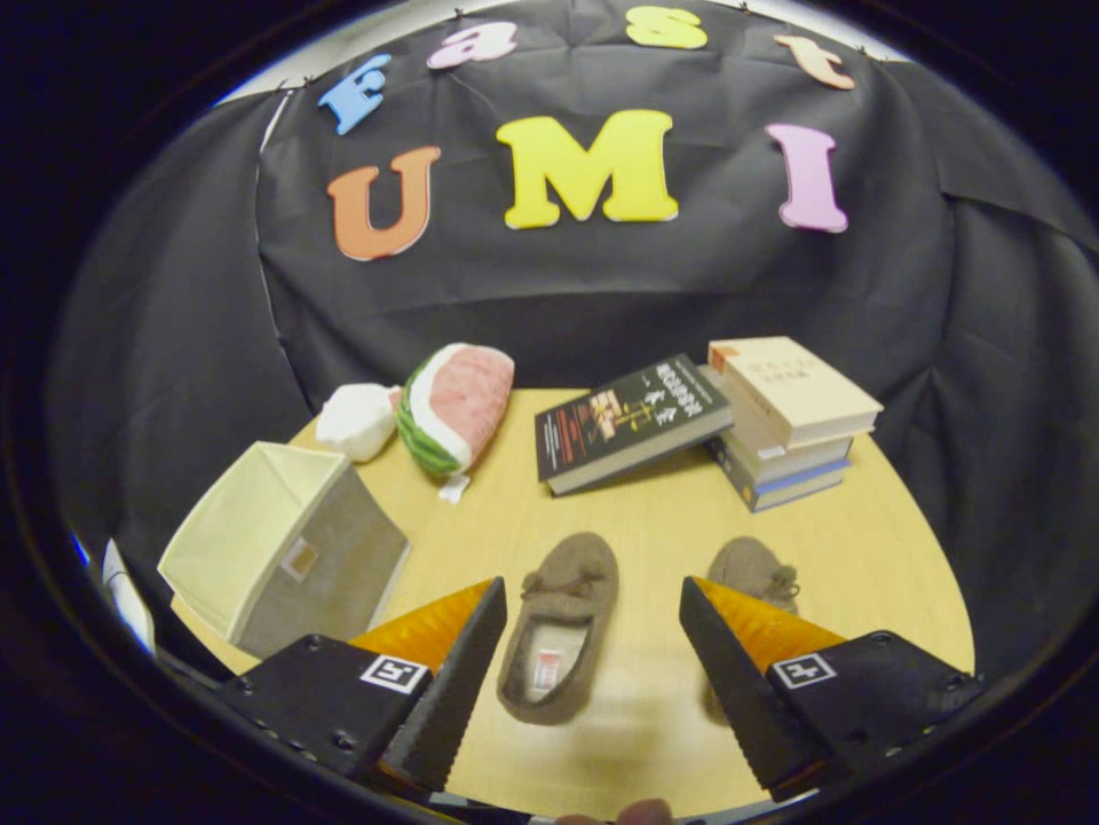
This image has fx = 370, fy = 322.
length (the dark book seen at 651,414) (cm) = 27
